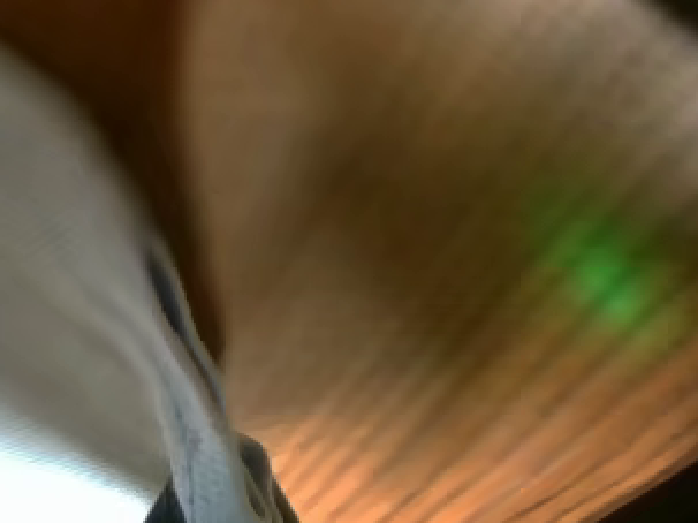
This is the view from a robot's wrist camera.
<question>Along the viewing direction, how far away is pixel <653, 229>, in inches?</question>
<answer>3.9 in</answer>
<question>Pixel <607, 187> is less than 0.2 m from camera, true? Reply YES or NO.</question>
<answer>YES</answer>
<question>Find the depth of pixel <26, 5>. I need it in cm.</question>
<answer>6.3 cm</answer>
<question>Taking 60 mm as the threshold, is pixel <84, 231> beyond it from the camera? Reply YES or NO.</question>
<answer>YES</answer>
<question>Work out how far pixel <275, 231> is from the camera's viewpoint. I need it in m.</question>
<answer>0.088 m</answer>
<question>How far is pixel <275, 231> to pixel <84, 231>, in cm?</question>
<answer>2.2 cm</answer>
